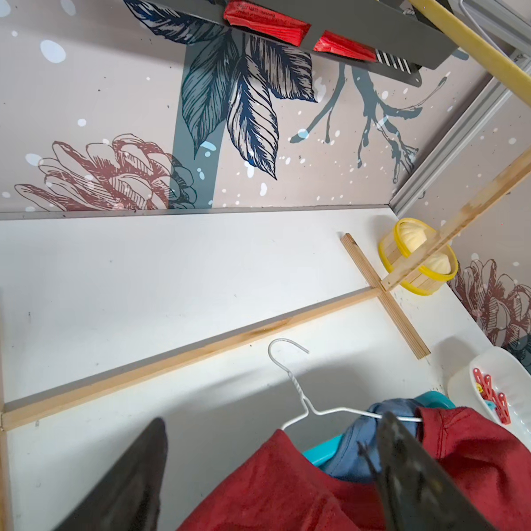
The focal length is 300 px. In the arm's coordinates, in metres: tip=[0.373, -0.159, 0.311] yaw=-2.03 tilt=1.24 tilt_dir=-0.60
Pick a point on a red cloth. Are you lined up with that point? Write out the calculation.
Red cloth: at (276, 493)
Going straight down, the gripper lands at: (160, 512)
Error right in the picture ≈ 0.073 m
Error up in the picture ≈ 0.005 m
Picture right, in the arm's axes = (cos(yaw), sin(yaw)) = (cos(-2.03), sin(-2.03)) = (-0.443, -0.896)
Picture up, in the arm's axes = (-sin(yaw), cos(yaw)) = (0.896, -0.443)
Move = error right × picture right + error up × picture up = 0.073 × (-0.443, -0.896) + 0.005 × (0.896, -0.443) = (-0.028, -0.068) m
Goal = tip + move = (0.373, -0.159) + (-0.028, -0.068) = (0.345, -0.227) m
Length of the move = √((-0.028)² + (-0.068)²) = 0.074 m
Lined up (within 0.02 m)? 0.074 ≥ 0.02, so no
